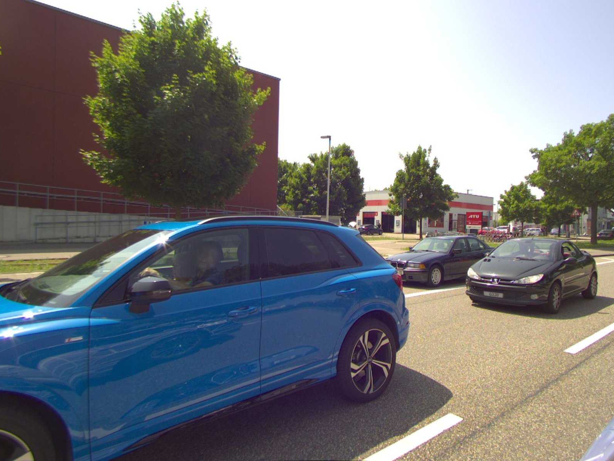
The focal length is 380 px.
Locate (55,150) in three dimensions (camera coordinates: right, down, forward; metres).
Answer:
(-13.55, -4.17, 21.10)

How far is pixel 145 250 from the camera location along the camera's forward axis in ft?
7.71

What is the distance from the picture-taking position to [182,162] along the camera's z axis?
38.1ft

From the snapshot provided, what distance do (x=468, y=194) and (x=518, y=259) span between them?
2517 inches

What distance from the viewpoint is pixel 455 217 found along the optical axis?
209 ft

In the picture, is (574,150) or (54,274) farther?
(574,150)

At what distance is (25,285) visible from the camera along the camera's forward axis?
8.47 feet

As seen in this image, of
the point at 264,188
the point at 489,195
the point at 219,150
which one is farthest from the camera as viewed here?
the point at 489,195

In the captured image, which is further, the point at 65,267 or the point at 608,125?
the point at 608,125

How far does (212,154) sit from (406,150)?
27059mm

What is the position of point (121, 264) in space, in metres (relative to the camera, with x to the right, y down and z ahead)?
(-1.09, 0.19, 2.29)

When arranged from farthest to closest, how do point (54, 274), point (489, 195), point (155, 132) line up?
point (489, 195), point (155, 132), point (54, 274)

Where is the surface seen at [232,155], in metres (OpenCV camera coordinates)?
(-2.56, -2.50, 13.28)

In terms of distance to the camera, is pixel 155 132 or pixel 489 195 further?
pixel 489 195

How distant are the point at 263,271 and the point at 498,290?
5.26 m

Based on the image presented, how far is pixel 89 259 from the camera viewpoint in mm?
3355

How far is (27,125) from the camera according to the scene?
20.3m

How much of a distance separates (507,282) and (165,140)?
953 centimetres

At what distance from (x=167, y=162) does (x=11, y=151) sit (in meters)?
14.1

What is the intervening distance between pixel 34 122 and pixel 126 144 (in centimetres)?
1282

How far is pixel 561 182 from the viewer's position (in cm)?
3050

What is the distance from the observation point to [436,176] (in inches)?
1367

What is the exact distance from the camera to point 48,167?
2095 cm
